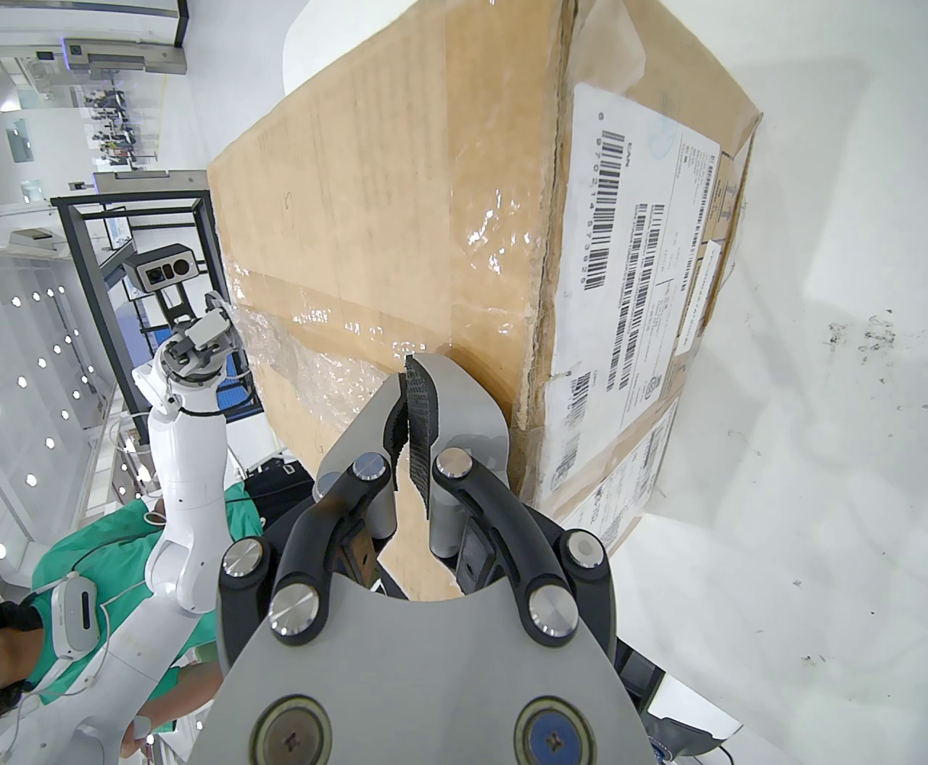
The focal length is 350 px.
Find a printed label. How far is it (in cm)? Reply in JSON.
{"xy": [710, 261], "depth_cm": 14.6}
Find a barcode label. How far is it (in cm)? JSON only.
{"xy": [610, 144], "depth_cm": 7.1}
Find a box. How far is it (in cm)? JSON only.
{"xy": [507, 187], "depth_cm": 7.4}
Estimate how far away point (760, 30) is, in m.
0.12
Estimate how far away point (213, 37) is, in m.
2.58
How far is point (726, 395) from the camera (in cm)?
18.1
